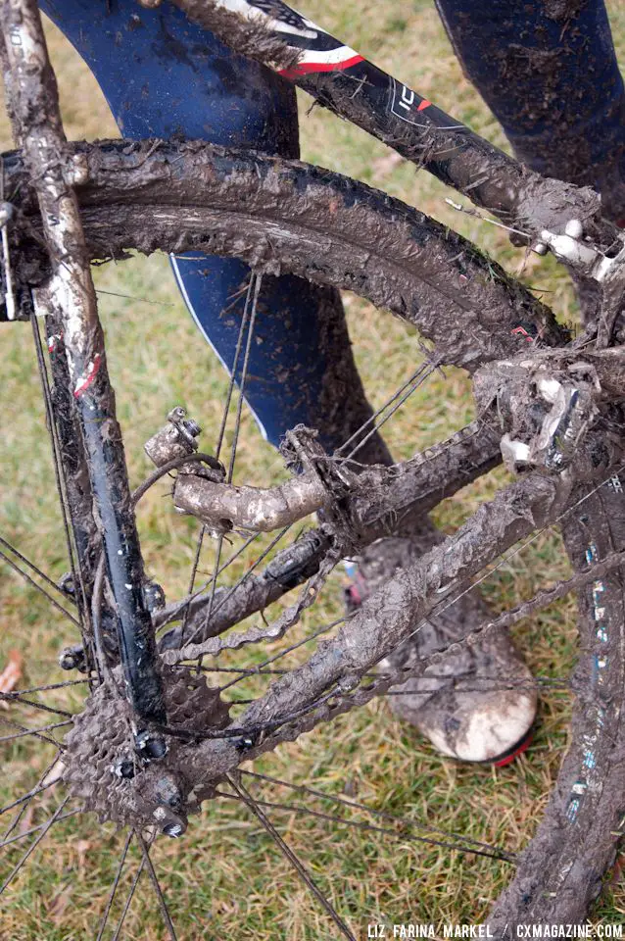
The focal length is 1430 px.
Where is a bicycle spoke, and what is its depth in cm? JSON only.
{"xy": [379, 828], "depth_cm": 93.6}
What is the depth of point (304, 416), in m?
1.100
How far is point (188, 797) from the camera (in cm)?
83.9
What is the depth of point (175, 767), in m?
0.822
